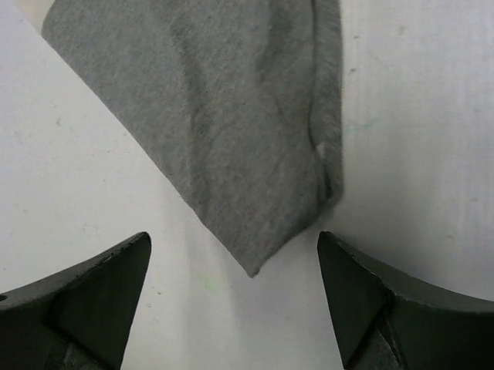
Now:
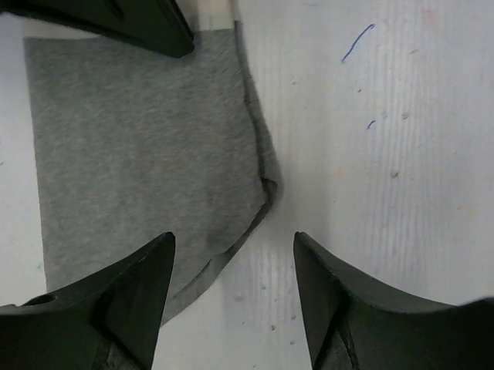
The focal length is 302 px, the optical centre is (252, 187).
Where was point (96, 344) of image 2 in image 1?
on the gripper
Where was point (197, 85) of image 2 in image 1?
out of view
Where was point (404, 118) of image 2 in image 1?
out of view
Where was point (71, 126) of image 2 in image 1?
out of view
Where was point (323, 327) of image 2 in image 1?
on the gripper
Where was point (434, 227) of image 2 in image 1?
out of view
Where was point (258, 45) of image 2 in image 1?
out of view
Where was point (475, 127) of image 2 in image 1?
out of view
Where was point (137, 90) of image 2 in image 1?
out of view
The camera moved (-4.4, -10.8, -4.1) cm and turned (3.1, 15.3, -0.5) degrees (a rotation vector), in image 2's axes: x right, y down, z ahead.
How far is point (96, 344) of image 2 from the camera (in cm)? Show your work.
Match in image 1: it moves with the camera, so can't triangulate
Depth ~ 7.0 cm
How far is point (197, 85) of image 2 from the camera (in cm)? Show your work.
Match in image 1: out of view, so can't triangulate
Depth ~ 18.5 cm
